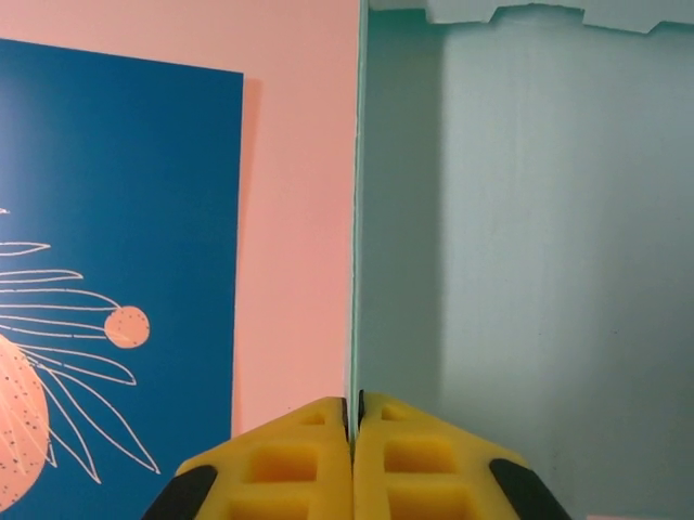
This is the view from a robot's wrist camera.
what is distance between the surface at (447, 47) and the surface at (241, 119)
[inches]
11.0 inches.
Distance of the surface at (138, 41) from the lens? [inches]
14.2 inches.
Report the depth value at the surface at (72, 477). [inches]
13.9 inches.
